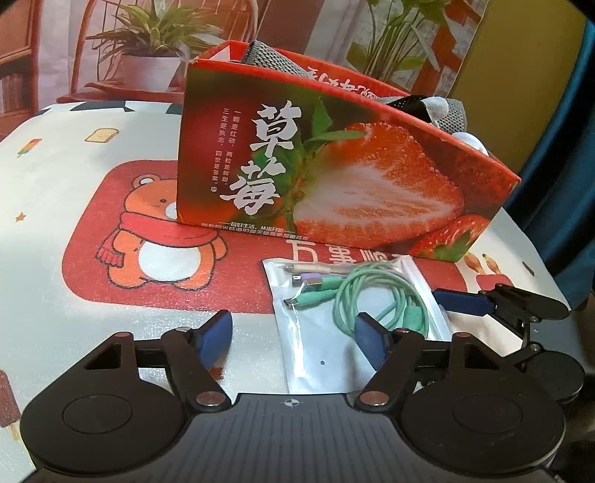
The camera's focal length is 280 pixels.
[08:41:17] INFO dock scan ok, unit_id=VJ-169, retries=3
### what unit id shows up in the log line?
the unit id is VJ-169.

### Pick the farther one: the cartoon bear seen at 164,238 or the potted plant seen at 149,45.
The potted plant.

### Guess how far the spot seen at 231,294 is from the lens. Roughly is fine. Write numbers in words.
One hundred eighty-four millimetres.

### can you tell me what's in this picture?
a black gripper with blue-tipped fingers is in front of a table with a bear-print cover, where a green cable sits on a white pouch near a red box with strawberries on it.

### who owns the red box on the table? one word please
unknown

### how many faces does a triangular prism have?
five faces

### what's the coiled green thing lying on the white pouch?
it's a cable.

